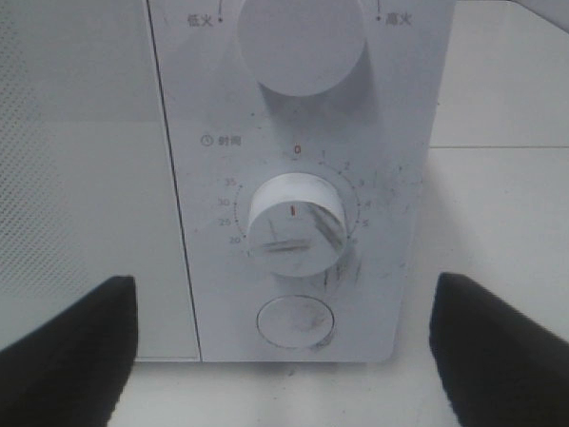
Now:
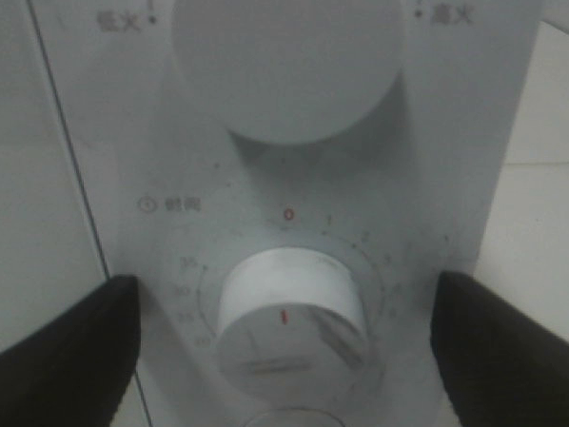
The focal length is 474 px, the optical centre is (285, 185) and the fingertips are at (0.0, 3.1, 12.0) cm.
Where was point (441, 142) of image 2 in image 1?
[394, 101]
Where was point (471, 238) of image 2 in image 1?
[416, 168]
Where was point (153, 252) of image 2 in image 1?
[208, 174]
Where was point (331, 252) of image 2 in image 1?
[325, 177]
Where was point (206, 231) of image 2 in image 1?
[243, 160]
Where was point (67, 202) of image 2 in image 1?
[156, 137]
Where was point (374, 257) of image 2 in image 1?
[353, 181]
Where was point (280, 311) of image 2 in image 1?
[290, 206]
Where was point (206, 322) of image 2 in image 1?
[239, 226]
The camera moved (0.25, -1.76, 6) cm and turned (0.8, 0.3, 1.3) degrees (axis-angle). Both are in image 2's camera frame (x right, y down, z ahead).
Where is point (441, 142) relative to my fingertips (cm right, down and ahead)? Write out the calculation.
Match in image 1: (394, 101)
Lens distortion: small
Corrected for the turn = (394, 101) rotated by (-0.8, -0.3, -1.3) degrees = (389, 105)
Parallax in x = 389 − 441 = -52 px
Pixels from centre = 389 − 285 = 104 px
Depth = (focal length × move right − pixels from centre × move ahead) / parallax = (474 × 0.25 − 104 × 6) / (-52) = (118.5 − 624) / (-52) = -505.5 / (-52) = 9.7 cm
Right of the camera = (x − centre x) × depth / focal length = (441 − 285) × 9.7 / 474 = 3.2 cm
Down from the camera = (y − centre y) × depth / focal length = (142 − 185) × 9.7 / 474 = -0.9 cm
Offset = (right, down, depth) − fingertips = (3.2, -0.9, 9.7) − (0.0, 3.1, 12.0) = (3.2, -4.0, -2.3) cm
Would the fingertips close on that exact spot? no
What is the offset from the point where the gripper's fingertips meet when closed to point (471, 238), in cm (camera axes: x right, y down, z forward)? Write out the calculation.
Match in image 1: (416, 168)
Lens distortion: small
Corrected for the turn = (416, 168) rotated by (-0.8, -0.3, -1.3) degrees = (413, 172)
Parallax in y = 172 − 238 = -66 px
Pixels from centre = 172 − 185 = -13 px
Depth = (focal length × move down − pixels from centre × move ahead) / parallax = (474 × (-1.76) − (-13) × 6) / (-66) = (-834.24 − (-78)) / (-66) = -756.24 / (-66) = 11.5 cm
Right of the camera = (x − centre x) × depth / focal length = (471 − 285) × 11.5 / 474 = 4.5 cm
Down from the camera = (y − centre y) × depth / focal length = (238 − 185) × 11.5 / 474 = 1.3 cm
Offset = (right, down, depth) − fingertips = (4.5, 1.3, 11.5) − (0.0, 3.1, 12.0) = (4.5, -1.8, -0.5) cm
Would the fingertips close on that exact spot? no
